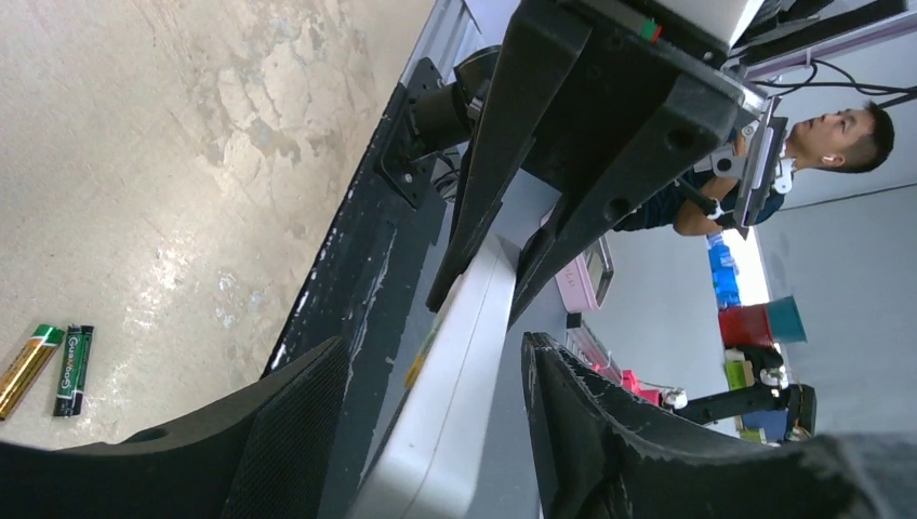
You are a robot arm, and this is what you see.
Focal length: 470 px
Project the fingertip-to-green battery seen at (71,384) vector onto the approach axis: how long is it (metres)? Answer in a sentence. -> The forward distance from the fingertips along the approach axis to the green battery seen at (71,384) is 0.022 metres.
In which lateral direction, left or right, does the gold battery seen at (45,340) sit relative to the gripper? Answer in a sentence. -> The side of the gripper that the gold battery seen at (45,340) is on is the left.
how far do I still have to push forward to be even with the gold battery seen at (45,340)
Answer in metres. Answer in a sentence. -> The forward offset of the gold battery seen at (45,340) from the gripper's fingertips along the approach axis is 0.035 metres.
